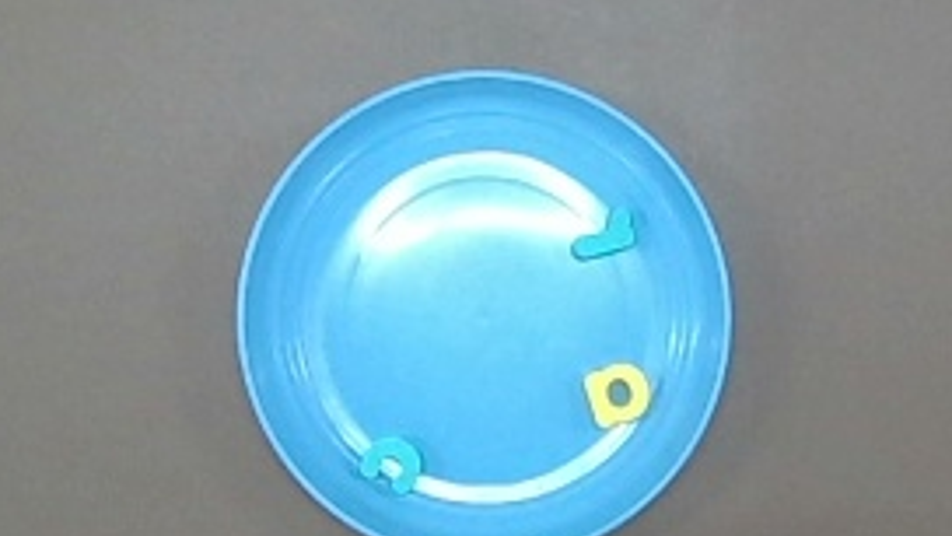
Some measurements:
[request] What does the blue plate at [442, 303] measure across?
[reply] 20 centimeters
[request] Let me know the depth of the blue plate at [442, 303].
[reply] 56 centimeters
